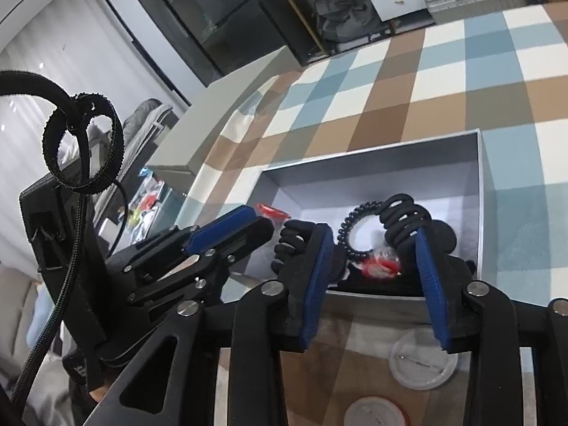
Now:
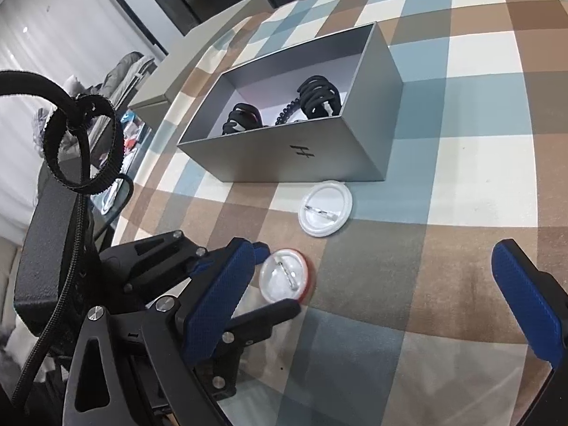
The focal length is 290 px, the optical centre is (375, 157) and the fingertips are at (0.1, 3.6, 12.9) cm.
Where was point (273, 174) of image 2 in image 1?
[346, 307]
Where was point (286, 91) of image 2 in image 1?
[347, 197]
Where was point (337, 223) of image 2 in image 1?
[441, 377]
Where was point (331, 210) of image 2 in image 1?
[431, 363]
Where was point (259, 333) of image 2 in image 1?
out of view
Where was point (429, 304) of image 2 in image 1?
out of view
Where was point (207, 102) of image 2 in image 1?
[248, 205]
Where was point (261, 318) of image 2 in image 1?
out of view
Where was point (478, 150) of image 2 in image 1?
out of view
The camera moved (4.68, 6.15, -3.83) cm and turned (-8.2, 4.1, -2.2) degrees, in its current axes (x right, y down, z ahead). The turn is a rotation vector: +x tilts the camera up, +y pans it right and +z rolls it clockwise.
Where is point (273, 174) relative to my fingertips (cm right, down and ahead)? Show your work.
In image 1: (346, 307)
Lens distortion: too large to triangulate
Estimated depth ~ 21.5 cm
Right of the camera ~ -7.9 cm
Down from the camera ~ 1.3 cm
Offset = (right, down, depth) - fingertips = (-7.9, 1.3, 21.5) - (0.1, 3.6, 12.9) = (-8.0, -2.3, 8.6) cm
If I closed now, would that point be between the fingertips? no
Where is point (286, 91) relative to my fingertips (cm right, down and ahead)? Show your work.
In image 1: (347, 197)
Lens distortion: small
Without the rotation = (347, 197) rotated by (8.2, -4.1, 2.2) degrees = (325, 154)
Parallax in y = 154 - 91 = 63 px
Pixels from centre = 154 - 157 = -3 px
Depth = (focal length * move down - pixels from centre * move ahead) / parallax = (290 * 6.15 - (-3) * (-3.83)) / 63 = (1783.5 - 11.49) / 63 = 1772.01 / 63 = 28.1 cm
Right of the camera ~ -9.0 cm
Down from the camera ~ -6.7 cm
Offset = (right, down, depth) - fingertips = (-9.0, -6.7, 28.1) - (0.1, 3.6, 12.9) = (-9.1, -10.3, 15.2) cm
If I closed now, would that point be between the fingertips? no
